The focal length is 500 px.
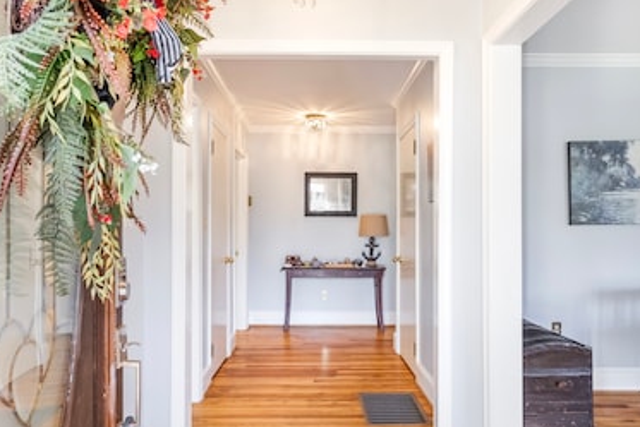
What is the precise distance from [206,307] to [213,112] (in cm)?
155

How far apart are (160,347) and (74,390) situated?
6.02 feet

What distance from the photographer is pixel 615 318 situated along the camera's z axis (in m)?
3.83

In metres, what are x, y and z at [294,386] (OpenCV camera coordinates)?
(-0.20, 1.34, 3.86)

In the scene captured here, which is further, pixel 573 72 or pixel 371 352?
pixel 371 352

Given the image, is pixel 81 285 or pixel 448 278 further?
pixel 448 278

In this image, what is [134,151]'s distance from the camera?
67cm

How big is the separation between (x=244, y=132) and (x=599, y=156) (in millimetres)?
3647

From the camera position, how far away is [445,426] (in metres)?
2.52

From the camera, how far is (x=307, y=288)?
20.2 feet

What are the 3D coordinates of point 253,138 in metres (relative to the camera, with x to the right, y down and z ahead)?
(-0.82, -0.91, 6.17)

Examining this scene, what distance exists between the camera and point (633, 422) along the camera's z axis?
3.17m

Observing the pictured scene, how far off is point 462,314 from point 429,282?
3.89 ft

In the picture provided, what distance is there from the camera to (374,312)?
20.2ft

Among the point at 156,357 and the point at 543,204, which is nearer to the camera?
the point at 156,357

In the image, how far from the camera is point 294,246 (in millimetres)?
6220

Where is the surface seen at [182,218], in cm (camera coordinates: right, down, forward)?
(-71, 3, 261)

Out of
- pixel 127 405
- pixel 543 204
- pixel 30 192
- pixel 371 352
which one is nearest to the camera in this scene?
pixel 30 192

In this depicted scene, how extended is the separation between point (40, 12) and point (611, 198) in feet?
13.5

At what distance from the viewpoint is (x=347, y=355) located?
4.73m

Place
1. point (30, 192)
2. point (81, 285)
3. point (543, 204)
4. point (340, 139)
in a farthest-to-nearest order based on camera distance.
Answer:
point (340, 139)
point (543, 204)
point (81, 285)
point (30, 192)

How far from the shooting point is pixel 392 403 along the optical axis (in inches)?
138

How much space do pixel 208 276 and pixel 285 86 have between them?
71.3 inches
